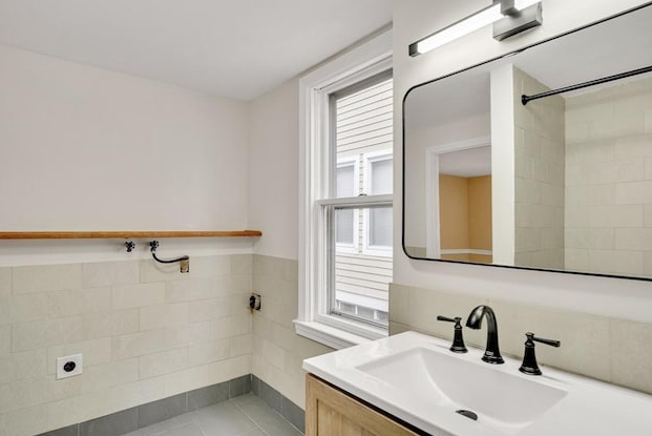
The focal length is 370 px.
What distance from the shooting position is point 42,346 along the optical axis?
6.89ft

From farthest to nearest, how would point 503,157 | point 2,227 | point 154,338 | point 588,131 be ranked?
1. point 154,338
2. point 2,227
3. point 503,157
4. point 588,131

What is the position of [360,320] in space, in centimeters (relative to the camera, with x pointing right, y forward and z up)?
(21, 219, -61)

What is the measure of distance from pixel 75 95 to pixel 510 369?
2.68m

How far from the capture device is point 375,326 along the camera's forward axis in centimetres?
208

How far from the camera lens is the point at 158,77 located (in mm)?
2497

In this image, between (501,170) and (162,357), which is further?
(162,357)

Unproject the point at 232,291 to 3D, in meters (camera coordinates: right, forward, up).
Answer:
(-0.71, 2.82, -0.56)

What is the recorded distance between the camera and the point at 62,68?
223 centimetres

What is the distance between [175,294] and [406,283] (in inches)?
67.6

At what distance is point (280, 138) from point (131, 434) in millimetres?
2145

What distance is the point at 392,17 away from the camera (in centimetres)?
179

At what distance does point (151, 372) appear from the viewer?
8.05ft

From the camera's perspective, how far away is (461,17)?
4.62 feet

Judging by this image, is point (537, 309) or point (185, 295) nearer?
point (537, 309)

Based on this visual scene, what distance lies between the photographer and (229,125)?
2.91 meters

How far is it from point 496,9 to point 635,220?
79cm

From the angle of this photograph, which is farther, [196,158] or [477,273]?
[196,158]

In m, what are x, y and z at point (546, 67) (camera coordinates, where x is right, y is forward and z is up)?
(0.69, 1.17, 0.47)

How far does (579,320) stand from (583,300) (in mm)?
60

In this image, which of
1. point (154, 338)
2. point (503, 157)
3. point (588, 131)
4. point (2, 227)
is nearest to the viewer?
point (588, 131)

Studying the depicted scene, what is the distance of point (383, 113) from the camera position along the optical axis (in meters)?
2.10

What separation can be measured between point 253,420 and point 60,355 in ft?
4.03
